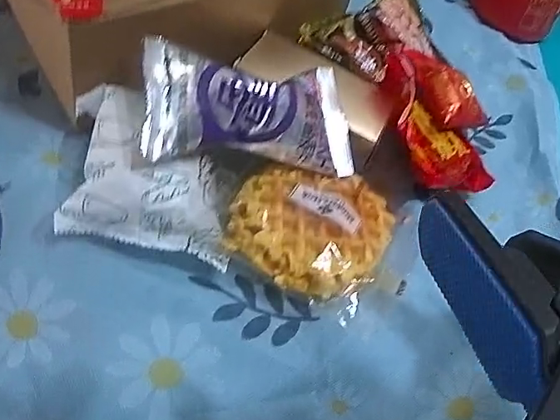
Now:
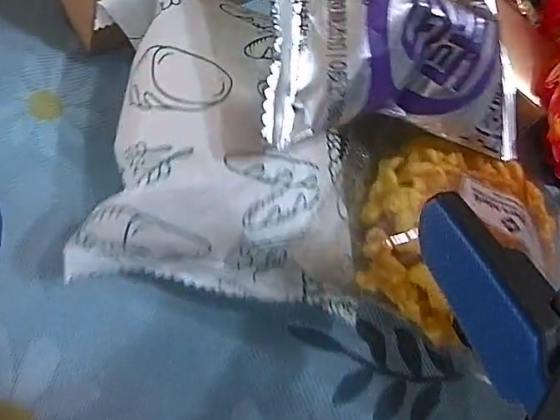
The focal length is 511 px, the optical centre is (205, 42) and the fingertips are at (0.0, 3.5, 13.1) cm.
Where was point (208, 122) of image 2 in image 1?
[124, 151]
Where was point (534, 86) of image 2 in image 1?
[386, 127]
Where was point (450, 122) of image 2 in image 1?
[275, 149]
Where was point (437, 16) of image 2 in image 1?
[238, 88]
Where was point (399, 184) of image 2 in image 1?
[253, 189]
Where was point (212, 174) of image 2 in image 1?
[124, 175]
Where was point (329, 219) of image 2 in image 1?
[197, 204]
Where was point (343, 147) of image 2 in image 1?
[213, 169]
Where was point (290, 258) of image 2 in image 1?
[174, 223]
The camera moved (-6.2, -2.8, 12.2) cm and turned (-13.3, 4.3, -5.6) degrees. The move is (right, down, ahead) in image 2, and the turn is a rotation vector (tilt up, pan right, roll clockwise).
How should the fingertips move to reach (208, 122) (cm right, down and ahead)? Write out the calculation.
Match in image 1: (124, 151)
Lens distortion: small
Corrected for the turn = (124, 151) rotated by (13.3, -4.3, 5.6) degrees = (82, 21)
Parallax in x = 82 - 208 = -126 px
Pixels from centre = 82 - 205 = -123 px
Depth = (focal length * move right - pixels from centre * move ahead) / parallax = (511 * (-6.2) - (-123) * 12.2) / (-126) = (-3168.2 - (-1500.6)) / (-126) = -1667.6 / (-126) = 13.2 cm
Right of the camera = (x - centre x) * depth / focal length = (208 - 205) * 13.2 / 511 = 0.1 cm
Down from the camera = (y - centre y) * depth / focal length = (122 - 42) * 13.2 / 511 = 2.1 cm
From the fingertips = (right, down, depth) - fingertips = (0.1, 2.1, 13.2) - (0.0, 3.5, 13.1) = (0.1, -1.4, 0.1) cm
Between the fingers? maybe
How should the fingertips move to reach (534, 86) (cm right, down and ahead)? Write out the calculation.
Match in image 1: (386, 127)
Lens distortion: too large to triangulate
Depth by eye ≈ 17.4 cm
Right of the camera ≈ 13.2 cm
Down from the camera ≈ 1.8 cm
From the fingertips = (right, down, depth) - fingertips = (13.2, 1.8, 17.4) - (0.0, 3.5, 13.1) = (13.2, -1.7, 4.3) cm
Between the fingers? no
